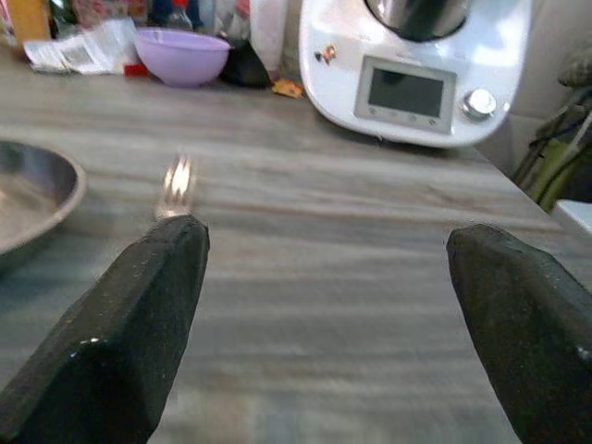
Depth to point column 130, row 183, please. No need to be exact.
29cm

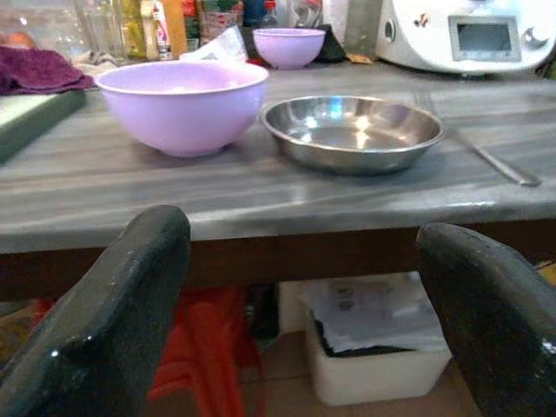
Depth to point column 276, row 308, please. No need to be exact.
95cm

